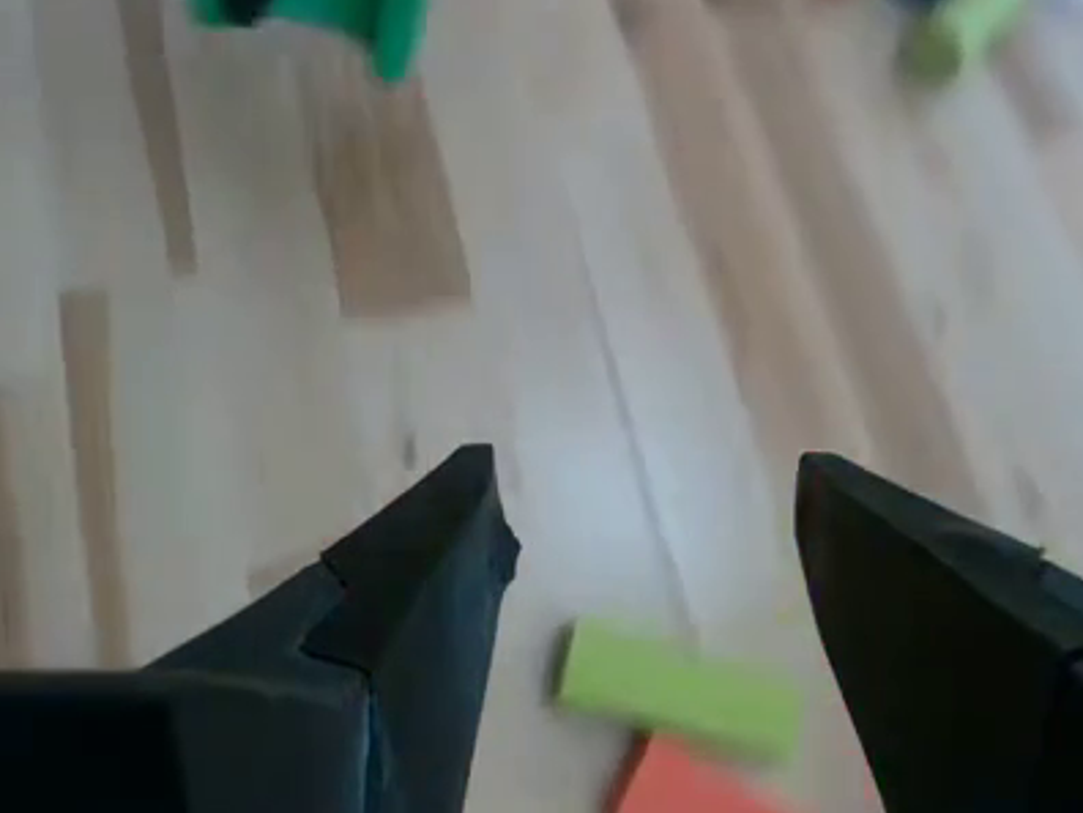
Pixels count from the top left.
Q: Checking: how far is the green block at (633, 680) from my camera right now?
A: 10.5 inches from the camera.
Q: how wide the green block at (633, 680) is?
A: Around 0.9 inches across.
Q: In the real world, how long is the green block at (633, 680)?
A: That's around 3.0 inches.
